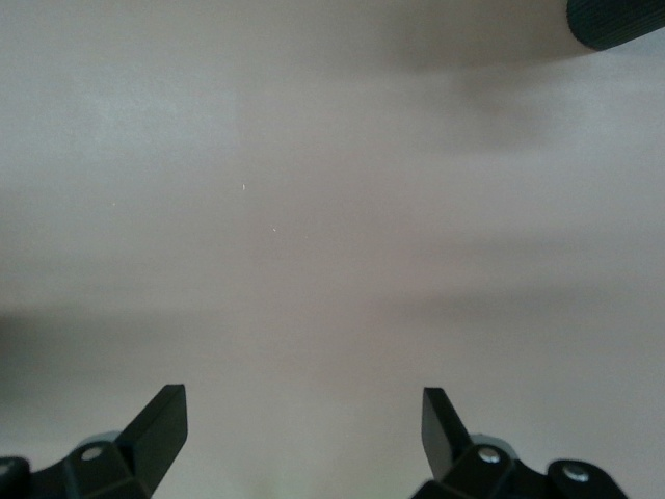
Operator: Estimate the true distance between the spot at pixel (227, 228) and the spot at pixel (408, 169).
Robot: About 25.0 centimeters.
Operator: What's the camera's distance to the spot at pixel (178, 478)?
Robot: Maybe 62.2 centimeters.
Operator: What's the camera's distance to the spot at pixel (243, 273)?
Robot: Its depth is about 54.8 centimeters.
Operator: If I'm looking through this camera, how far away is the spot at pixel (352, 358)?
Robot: Roughly 57.6 centimeters.
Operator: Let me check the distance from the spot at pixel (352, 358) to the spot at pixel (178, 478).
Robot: ~34.1 centimeters
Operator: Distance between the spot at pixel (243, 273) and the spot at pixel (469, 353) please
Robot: About 33.8 centimeters apart.
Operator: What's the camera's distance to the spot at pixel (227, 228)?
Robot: 53.4 centimeters, roughly.
